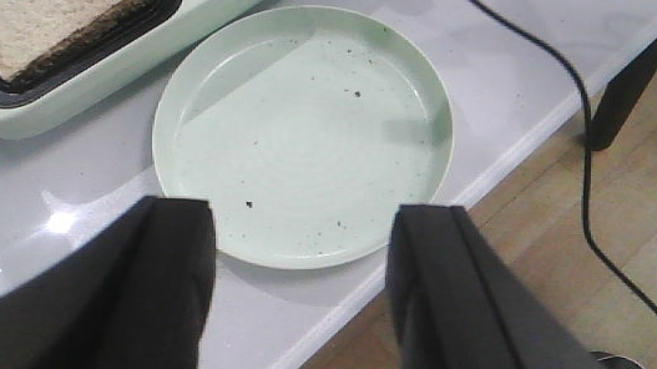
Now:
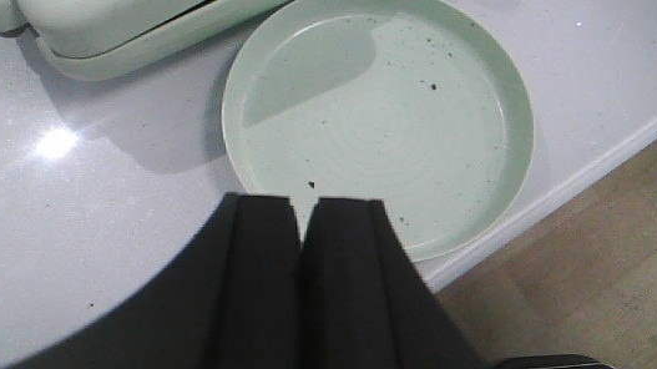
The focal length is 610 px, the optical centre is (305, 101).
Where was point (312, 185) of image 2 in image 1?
[249, 204]
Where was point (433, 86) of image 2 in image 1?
[357, 93]
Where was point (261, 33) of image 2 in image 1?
[185, 68]
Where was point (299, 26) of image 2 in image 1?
[223, 57]
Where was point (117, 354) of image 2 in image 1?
on the gripper
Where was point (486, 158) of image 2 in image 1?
[414, 154]
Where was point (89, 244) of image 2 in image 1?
hidden
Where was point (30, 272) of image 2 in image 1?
out of view
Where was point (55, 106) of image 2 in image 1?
out of view
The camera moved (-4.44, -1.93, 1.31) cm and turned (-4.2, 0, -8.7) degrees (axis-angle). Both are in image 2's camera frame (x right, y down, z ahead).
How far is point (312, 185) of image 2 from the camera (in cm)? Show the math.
Match in image 1: (249, 204)
Lens distortion: small
Corrected for the turn = (249, 204) rotated by (4.2, 0, 8.7) degrees = (238, 149)
Shift in x = 238 - 312 = -74 px
Pixels from centre = 238 - 305 = -67 px
Depth = (focal length * move right - pixels from centre * move ahead) / shift = (610 * (-4.44) - (-67) * 1.31) / (-74) = (-2708.4 - (-87.77)) / (-74) = -2620.63 / (-74) = 35.4 cm
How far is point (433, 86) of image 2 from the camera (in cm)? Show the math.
Match in image 1: (357, 93)
Lens distortion: small
Corrected for the turn = (357, 93) rotated by (4.2, 0, 8.7) degrees = (361, 56)
Shift in x = 361 - 433 = -72 px
Pixels from centre = 361 - 305 = 56 px
Depth = (focal length * move right - pixels from centre * move ahead) / shift = (610 * (-4.44) - 56 * 1.31) / (-72) = (-2708.4 - 73.36) / (-72) = -2781.76 / (-72) = 38.6 cm
